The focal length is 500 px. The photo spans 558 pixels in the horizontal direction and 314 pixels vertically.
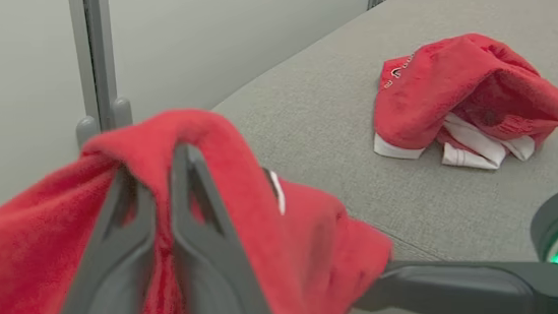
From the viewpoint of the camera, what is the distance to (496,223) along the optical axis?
1.451 ft

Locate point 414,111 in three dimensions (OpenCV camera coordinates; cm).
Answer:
(12.0, -4.3, 48.3)

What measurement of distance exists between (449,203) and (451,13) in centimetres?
48.0

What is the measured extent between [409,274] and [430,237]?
0.287m

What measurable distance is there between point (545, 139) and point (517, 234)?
14.0cm

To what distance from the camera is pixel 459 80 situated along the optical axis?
1.500 ft

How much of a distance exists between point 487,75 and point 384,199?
0.434 feet

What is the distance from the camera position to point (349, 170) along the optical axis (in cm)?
49.1

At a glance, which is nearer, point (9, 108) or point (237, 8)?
point (9, 108)

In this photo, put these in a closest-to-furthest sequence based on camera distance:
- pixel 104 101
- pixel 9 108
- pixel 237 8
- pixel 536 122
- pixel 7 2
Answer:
pixel 536 122
pixel 7 2
pixel 9 108
pixel 104 101
pixel 237 8

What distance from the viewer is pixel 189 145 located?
0.095m

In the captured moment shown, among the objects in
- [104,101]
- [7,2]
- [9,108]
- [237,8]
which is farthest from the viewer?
[237,8]

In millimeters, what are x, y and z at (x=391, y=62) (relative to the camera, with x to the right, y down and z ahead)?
(132, -114, 624)

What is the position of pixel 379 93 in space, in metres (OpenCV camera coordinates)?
(0.107, -0.070, 0.573)

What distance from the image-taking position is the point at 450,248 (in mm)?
432

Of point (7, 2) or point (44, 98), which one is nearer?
point (7, 2)

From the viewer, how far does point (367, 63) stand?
2.186ft

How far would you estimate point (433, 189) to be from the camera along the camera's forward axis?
47.0 cm

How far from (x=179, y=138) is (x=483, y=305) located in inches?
4.32

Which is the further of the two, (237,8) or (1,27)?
(237,8)

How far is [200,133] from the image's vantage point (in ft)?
0.328

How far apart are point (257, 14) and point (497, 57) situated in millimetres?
662

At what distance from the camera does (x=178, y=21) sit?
2.842 feet
